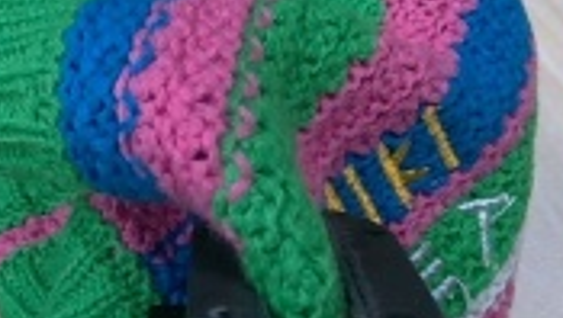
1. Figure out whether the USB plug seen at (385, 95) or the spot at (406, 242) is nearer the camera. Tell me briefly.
I'd need a view that shows the USB plug, and this one doesn't.
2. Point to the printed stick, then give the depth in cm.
There isn't a printed stick in this view.
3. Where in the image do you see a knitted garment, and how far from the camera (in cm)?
(294, 120), 9.6 centimeters
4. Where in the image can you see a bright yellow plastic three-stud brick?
There isn't a bright yellow plastic three-stud brick in this view.
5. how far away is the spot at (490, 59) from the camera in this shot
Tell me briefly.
That's 11.0 centimeters.
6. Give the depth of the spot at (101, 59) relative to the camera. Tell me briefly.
It's roughly 8.8 centimeters from the lens.
